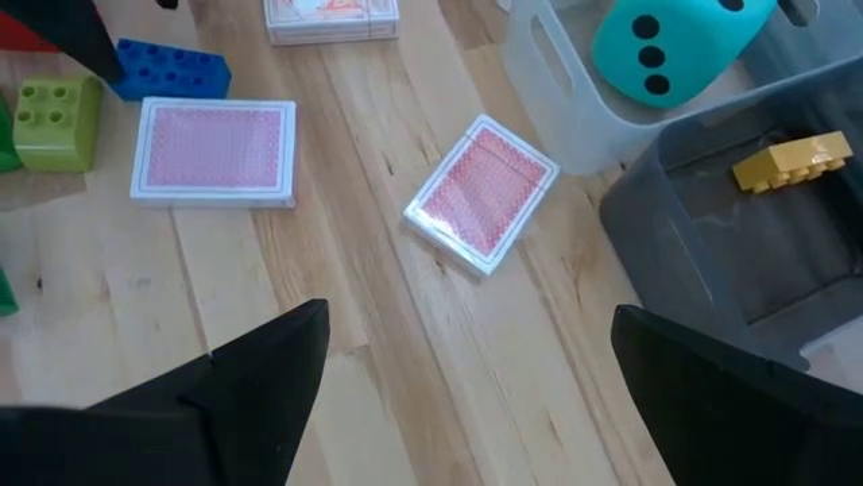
1. Hey, how wide's the tilted loose deck?
2.6 in.
2. How long would a straight line from the yellow brick @ (790, 159) to the tilted loose deck @ (482, 193) be?
8.4 in.
3. From the camera, how far is the tilted loose deck?
11.1 in.
